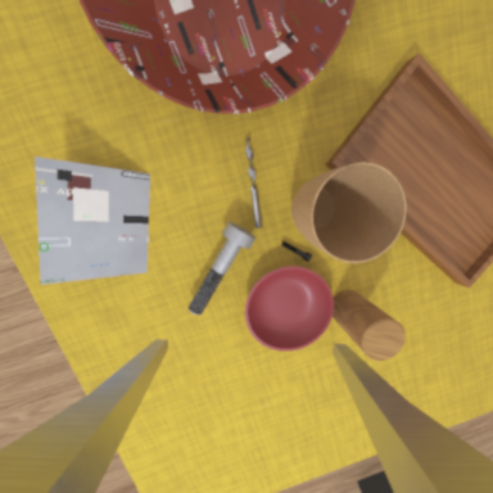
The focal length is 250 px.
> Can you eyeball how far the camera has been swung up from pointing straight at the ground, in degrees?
12 deg
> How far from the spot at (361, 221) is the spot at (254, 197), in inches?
3.9 inches
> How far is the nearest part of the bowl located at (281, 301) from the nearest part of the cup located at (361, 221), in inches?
1.2 inches
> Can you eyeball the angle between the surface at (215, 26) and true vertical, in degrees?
90 deg
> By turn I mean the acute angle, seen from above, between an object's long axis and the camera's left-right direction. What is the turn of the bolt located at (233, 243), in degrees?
60 deg
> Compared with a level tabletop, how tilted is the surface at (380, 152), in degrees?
0 deg
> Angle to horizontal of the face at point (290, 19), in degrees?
45 deg
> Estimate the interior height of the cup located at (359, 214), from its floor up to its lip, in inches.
3.4 inches
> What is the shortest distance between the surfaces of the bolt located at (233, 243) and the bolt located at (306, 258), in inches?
1.2 inches
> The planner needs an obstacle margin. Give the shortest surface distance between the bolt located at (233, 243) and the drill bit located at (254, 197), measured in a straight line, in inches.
0.3 inches
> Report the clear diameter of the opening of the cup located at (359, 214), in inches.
2.5 inches
